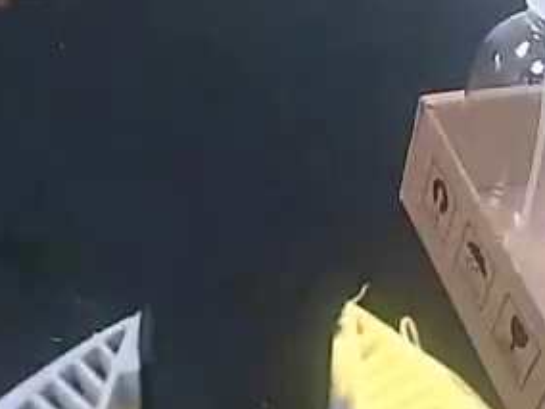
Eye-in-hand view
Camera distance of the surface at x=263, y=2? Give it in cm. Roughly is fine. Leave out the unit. 39
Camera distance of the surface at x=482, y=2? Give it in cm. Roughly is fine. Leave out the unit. 40
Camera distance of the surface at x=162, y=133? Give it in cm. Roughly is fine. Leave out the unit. 33
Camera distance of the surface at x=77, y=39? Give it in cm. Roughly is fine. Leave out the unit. 36
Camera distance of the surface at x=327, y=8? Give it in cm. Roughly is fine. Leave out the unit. 39
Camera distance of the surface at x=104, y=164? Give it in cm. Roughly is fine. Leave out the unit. 32
